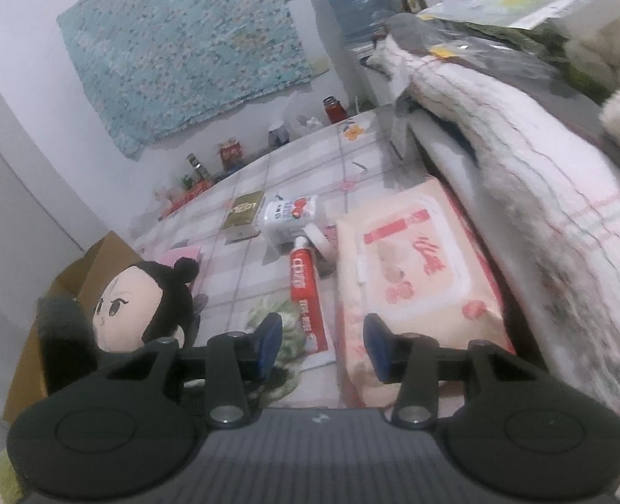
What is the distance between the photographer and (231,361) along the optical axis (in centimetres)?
7.9

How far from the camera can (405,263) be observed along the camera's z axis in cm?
22.7

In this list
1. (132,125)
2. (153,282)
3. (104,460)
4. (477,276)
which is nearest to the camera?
(104,460)

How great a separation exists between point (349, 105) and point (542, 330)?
171.5cm

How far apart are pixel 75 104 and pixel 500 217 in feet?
6.785

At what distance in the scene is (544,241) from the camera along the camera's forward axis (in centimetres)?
13.2

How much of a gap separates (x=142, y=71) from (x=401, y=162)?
1.713 metres

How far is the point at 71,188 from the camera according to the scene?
123.8 centimetres

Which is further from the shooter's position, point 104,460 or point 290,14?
point 290,14

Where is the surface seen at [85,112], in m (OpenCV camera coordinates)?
(-1.341, -0.819, 1.415)

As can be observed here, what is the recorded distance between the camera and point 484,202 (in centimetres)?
19.8

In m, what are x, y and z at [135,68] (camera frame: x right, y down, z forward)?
(-0.992, -1.029, 1.386)

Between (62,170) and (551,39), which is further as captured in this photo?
(62,170)

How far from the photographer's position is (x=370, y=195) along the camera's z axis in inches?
15.56

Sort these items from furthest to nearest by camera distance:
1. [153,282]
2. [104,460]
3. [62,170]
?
[62,170] → [153,282] → [104,460]

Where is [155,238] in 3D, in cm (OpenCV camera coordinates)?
(-34.1, -3.0, 64.6)

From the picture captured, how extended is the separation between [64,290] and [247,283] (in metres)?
0.559

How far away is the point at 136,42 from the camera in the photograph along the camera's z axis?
1289mm

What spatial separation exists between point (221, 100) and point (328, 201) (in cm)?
149.1

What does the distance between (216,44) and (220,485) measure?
1.816 m

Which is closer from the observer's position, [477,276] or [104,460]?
[104,460]

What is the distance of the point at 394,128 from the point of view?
38.0 cm

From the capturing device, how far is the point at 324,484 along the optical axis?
0.133 feet
